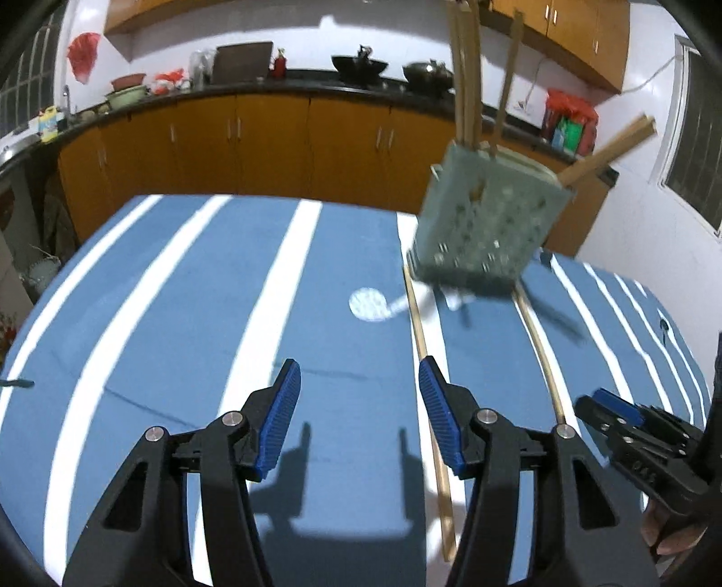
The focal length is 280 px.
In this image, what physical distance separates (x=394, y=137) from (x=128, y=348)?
1.36 meters

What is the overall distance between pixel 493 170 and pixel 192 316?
27.7 centimetres

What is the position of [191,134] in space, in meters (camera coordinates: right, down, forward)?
(-0.920, -0.862, 1.124)

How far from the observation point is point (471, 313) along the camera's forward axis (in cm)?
26.3

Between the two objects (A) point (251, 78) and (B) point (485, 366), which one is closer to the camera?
(B) point (485, 366)

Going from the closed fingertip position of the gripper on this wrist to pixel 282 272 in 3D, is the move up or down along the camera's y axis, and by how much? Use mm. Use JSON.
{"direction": "up", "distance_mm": 54}

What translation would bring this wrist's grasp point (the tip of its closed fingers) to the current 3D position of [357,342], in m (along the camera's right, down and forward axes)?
(-0.002, 0.004, 0.086)

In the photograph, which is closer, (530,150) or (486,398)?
(486,398)

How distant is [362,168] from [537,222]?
1247 millimetres

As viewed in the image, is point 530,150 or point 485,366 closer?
point 485,366

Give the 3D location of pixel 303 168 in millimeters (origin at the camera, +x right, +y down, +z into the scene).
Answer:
(-296, -644, 1322)

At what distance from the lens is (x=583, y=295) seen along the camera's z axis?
1.104 ft

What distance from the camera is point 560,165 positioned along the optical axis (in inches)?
47.15

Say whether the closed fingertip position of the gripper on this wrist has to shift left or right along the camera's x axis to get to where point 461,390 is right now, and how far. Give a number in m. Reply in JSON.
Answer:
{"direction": "right", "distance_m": 0.036}

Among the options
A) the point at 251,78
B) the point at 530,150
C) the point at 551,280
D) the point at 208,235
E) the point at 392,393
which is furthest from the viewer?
the point at 251,78

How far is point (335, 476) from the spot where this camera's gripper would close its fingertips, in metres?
0.08

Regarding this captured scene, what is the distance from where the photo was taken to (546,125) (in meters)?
1.40

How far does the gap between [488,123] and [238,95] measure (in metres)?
1.26

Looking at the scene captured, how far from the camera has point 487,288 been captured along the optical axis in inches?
11.43

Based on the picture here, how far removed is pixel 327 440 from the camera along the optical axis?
15.6 centimetres

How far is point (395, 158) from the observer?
128.5cm

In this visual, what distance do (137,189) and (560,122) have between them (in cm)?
297.7

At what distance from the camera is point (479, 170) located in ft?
0.64

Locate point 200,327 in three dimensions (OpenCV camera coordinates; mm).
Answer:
(-130, 28, 198)

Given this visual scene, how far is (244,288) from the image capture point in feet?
0.78

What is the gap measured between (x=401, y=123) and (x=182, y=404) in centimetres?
137.9

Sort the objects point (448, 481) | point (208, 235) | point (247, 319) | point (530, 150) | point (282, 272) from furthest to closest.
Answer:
point (530, 150), point (208, 235), point (282, 272), point (247, 319), point (448, 481)
